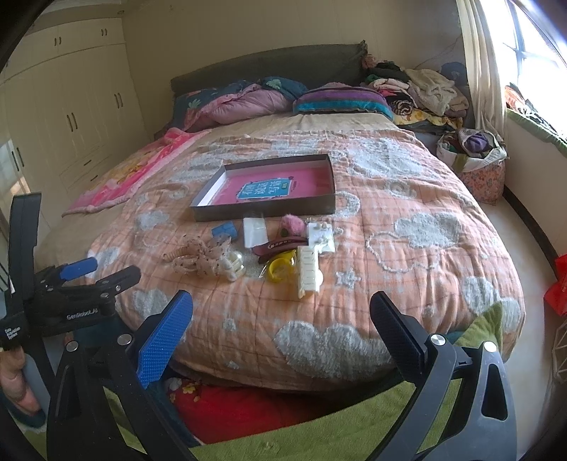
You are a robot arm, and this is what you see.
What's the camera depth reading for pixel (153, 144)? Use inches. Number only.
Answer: 57
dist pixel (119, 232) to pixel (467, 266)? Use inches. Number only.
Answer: 31
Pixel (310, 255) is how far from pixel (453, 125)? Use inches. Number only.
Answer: 73
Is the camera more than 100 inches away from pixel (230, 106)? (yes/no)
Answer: no
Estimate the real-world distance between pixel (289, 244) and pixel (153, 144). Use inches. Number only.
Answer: 67
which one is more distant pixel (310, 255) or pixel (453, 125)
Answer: pixel (453, 125)
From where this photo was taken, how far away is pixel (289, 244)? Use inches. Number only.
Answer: 13
